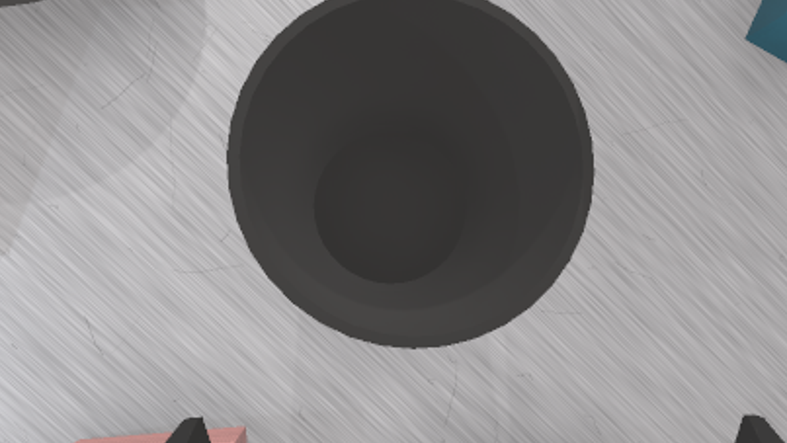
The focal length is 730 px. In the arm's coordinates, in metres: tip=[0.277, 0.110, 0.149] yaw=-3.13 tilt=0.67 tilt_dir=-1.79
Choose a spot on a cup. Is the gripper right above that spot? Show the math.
Cup: pixel (411, 164)
Spot straight below the gripper: (391, 345)
Gap right in the picture ≈ 0.008 m
Gap up in the picture ≈ 0.069 m
Picture right, in the arm's axes = (cos(yaw), sin(yaw)) = (cos(-3.13), sin(-3.13)) = (-1.000, -0.012)
Picture up, in the arm's axes = (-sin(yaw), cos(yaw)) = (0.012, -1.000)
Move = gap right × picture right + gap up × picture up = 0.008 × (-1.000, -0.012) + 0.069 × (0.012, -1.000) = (-0.007, -0.069) m
New position = tip + move = (0.277, 0.110) + (-0.007, -0.069) = (0.270, 0.041) m
Distance to move = √((-0.007)² + (-0.069)²) = 0.069 m
Lined up (within 0.02 m)? 0.069 ≥ 0.02, so no
